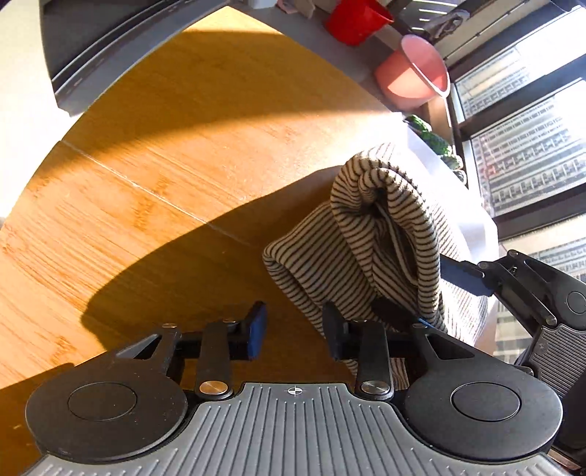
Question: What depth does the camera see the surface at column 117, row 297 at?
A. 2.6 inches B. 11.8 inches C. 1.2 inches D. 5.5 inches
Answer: D.

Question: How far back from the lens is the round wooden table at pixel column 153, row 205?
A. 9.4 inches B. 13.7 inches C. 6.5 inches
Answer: C.

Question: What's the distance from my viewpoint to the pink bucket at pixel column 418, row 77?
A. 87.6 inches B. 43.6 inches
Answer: B.

